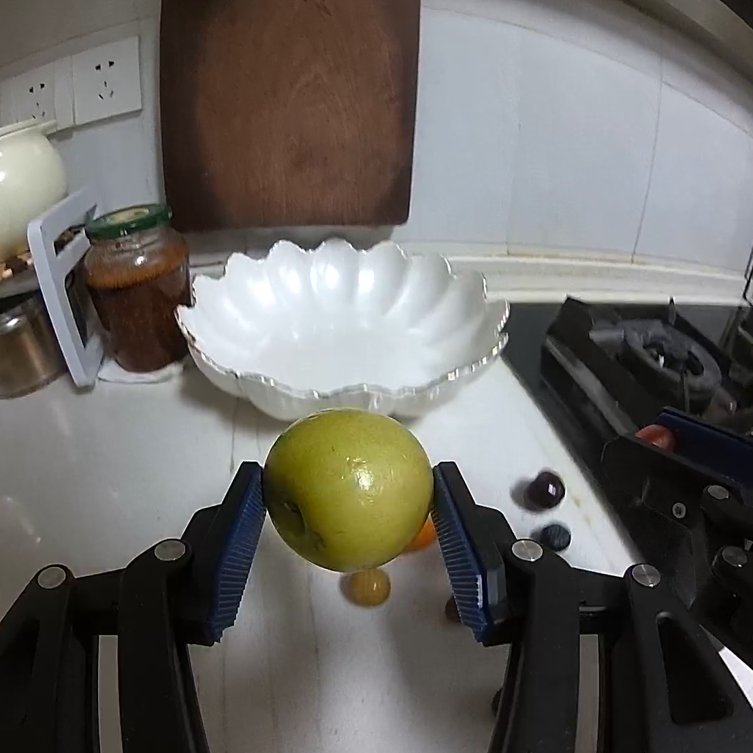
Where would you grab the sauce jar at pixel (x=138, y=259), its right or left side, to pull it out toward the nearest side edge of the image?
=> left
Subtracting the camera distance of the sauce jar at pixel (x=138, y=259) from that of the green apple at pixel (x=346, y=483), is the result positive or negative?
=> negative
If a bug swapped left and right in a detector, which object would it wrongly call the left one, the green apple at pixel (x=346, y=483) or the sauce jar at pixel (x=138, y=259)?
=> the green apple
